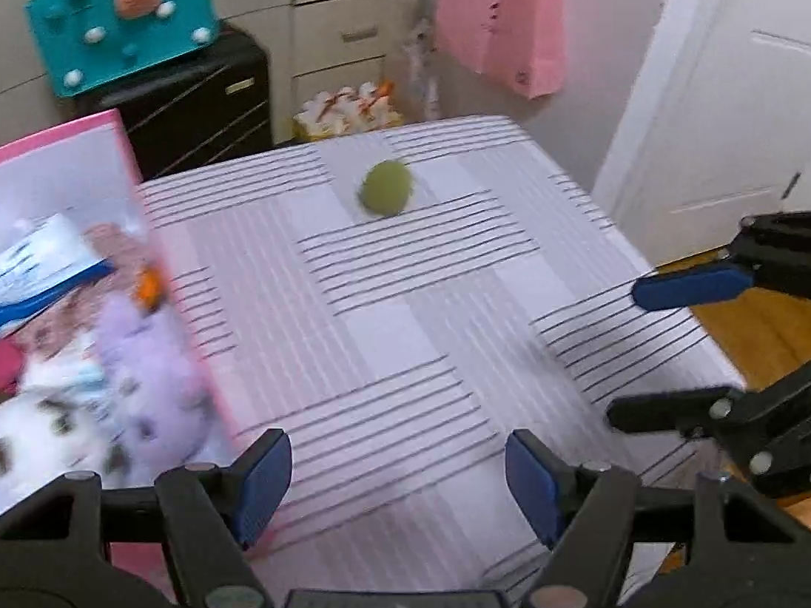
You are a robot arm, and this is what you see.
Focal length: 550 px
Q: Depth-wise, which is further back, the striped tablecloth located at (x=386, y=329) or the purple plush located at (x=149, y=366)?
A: the striped tablecloth
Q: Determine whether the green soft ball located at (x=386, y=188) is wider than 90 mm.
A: nope
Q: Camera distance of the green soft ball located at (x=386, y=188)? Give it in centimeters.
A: 43.3 cm
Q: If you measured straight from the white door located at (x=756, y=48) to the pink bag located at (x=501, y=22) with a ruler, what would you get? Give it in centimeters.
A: 53.2 cm
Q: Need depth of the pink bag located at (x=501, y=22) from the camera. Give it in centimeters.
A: 93.7 cm
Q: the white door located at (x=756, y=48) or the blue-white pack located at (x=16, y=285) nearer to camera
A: the blue-white pack
